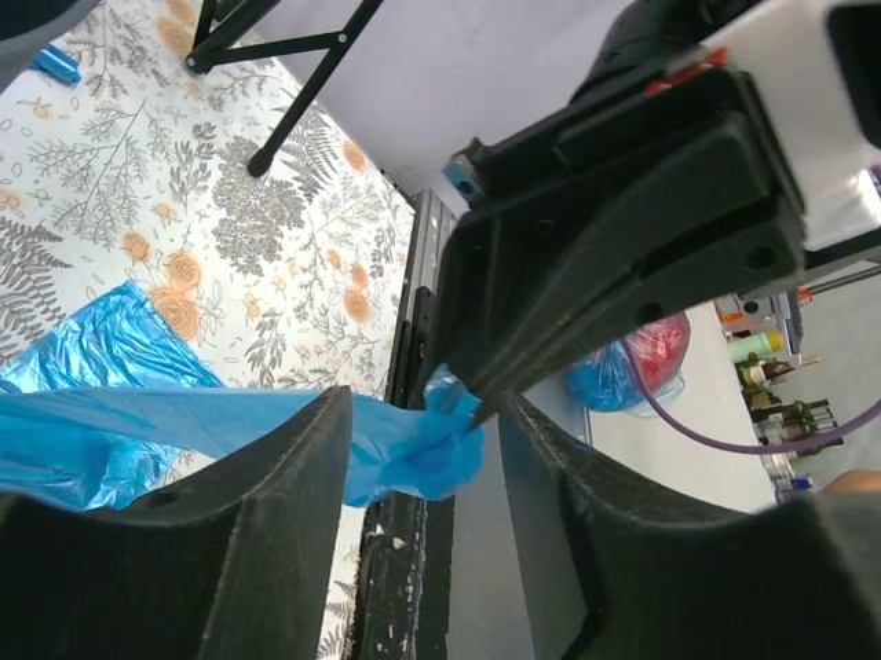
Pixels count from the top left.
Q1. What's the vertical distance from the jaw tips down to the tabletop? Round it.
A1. 27 centimetres

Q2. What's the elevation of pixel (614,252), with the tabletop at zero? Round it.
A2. 33 centimetres

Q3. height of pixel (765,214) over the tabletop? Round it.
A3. 37 centimetres

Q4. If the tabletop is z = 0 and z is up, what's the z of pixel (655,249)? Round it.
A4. 34 centimetres

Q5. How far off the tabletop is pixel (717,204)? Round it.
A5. 36 centimetres

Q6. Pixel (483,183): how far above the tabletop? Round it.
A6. 29 centimetres

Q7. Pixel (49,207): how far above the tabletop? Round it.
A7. 0 centimetres

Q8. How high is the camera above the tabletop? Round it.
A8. 36 centimetres

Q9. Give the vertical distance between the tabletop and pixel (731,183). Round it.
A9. 36 centimetres

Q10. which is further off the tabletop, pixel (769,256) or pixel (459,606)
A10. pixel (769,256)

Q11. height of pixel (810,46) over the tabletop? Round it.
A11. 39 centimetres

